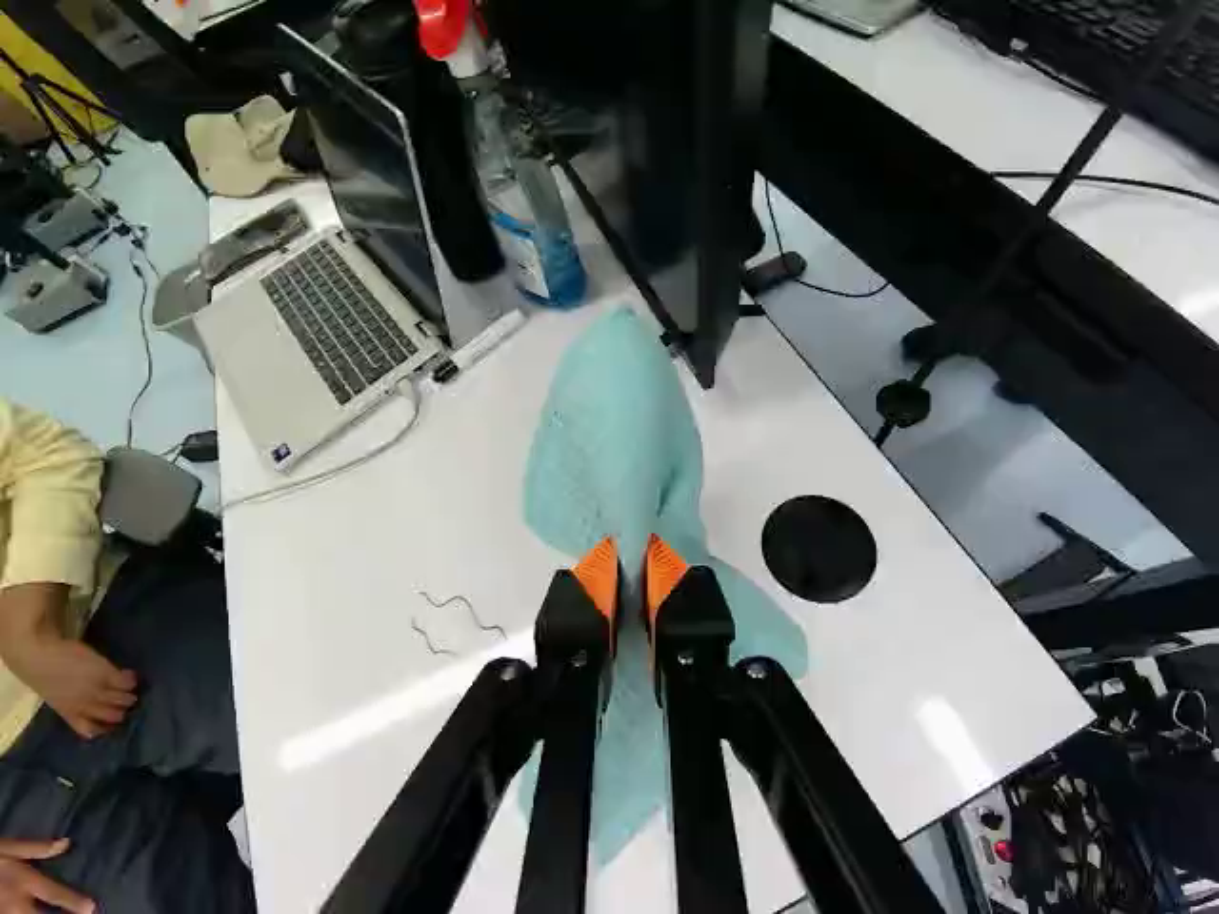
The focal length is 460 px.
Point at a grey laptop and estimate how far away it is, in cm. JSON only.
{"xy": [315, 337], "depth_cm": 52.6}
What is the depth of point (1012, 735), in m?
0.295
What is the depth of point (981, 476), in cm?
114.1
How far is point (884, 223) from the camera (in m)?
0.425
